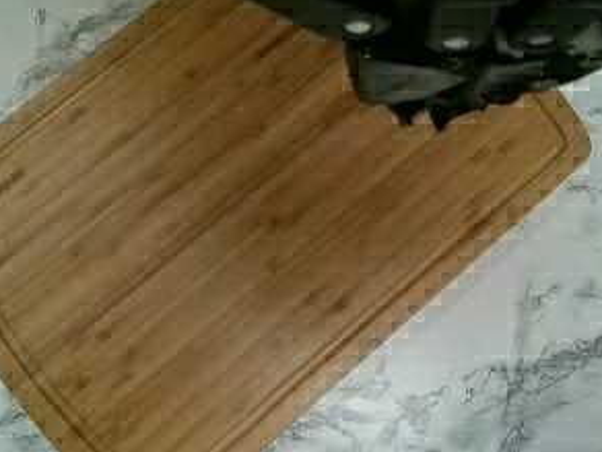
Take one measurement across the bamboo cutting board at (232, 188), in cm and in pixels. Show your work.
Real span: about 29.6 cm
Edge pixels: (103, 44), (375, 346)
Span in pixels = sqrt((375 - 103)^2 + (346 - 44)^2) = 406 px
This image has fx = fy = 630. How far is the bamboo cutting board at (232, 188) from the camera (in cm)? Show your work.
Distance = focal length * real span / span in pixels = 630 * 29.6 / 406 = 45.9 cm
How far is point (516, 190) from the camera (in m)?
0.441
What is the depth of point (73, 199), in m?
0.450
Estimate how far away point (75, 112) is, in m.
0.463
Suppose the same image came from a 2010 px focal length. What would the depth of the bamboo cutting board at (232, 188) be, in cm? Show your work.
Distance = focal length * real span / span in pixels = 2010 * 29.6 / 406 = 146.5 cm
